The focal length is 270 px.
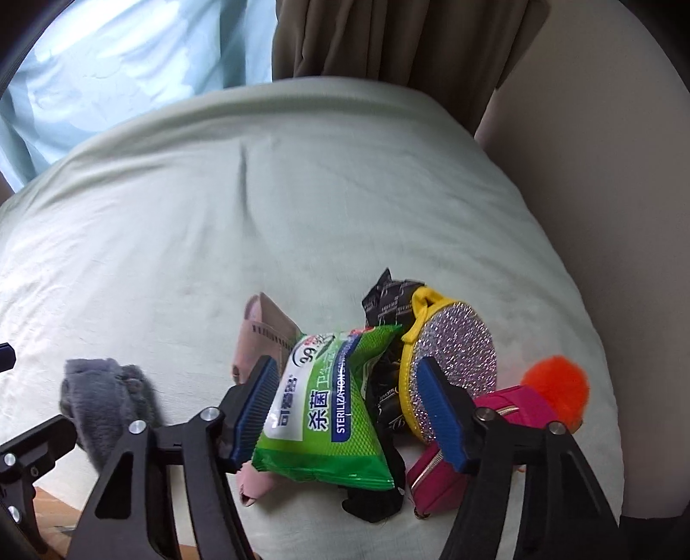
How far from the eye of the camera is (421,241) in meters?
0.255

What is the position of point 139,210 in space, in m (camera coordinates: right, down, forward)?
(-0.248, -0.097, 0.235)

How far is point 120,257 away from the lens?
0.205m

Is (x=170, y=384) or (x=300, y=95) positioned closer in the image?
(x=170, y=384)

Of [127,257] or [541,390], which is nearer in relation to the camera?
[541,390]

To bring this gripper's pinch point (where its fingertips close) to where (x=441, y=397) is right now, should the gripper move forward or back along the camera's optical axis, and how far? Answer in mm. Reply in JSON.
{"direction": "back", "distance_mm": 45}

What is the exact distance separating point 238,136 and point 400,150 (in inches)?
9.15

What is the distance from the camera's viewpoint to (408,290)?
0.183 m

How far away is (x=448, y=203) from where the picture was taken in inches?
11.37

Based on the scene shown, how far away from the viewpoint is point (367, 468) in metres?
0.100

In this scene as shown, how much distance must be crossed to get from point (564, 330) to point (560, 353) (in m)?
0.032

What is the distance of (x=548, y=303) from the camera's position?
0.241m

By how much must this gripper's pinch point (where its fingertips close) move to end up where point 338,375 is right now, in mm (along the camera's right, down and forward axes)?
(-5, 7, 2)

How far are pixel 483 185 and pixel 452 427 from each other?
14.11 inches

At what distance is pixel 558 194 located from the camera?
0.396 metres

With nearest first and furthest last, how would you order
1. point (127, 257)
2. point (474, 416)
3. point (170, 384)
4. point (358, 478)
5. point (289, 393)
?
point (474, 416) < point (358, 478) < point (289, 393) < point (170, 384) < point (127, 257)

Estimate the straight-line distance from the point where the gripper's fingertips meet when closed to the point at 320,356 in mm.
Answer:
21

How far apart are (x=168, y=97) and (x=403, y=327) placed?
0.853 metres

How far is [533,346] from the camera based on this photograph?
8.44 inches

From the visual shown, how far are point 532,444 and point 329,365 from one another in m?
0.105

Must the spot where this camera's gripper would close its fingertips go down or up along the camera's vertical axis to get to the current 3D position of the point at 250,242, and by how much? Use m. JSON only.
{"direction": "up", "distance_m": 0.080}

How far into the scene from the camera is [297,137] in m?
0.316

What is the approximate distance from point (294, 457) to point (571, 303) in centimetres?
34.8

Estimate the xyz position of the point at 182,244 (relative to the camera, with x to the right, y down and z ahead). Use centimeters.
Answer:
(-16.0, -4.6, 22.2)

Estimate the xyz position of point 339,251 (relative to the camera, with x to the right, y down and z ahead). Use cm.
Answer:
(-0.6, -3.5, 23.7)

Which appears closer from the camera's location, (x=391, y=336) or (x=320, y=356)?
(x=320, y=356)

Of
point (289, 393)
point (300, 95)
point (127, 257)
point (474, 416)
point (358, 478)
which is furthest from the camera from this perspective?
point (300, 95)
